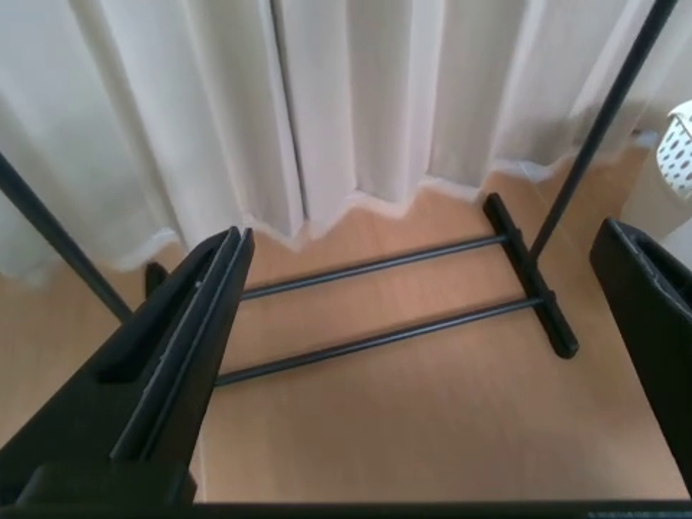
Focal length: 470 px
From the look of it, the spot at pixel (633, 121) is 1.075 metres from the camera.
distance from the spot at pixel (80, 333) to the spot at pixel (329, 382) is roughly 0.504 metres
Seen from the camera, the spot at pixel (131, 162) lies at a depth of 0.859 metres.
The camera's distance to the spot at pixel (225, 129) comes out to 0.859 metres.
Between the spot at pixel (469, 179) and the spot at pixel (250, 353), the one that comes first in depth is the spot at pixel (250, 353).
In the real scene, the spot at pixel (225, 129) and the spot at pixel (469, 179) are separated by 0.561 metres, point to point.
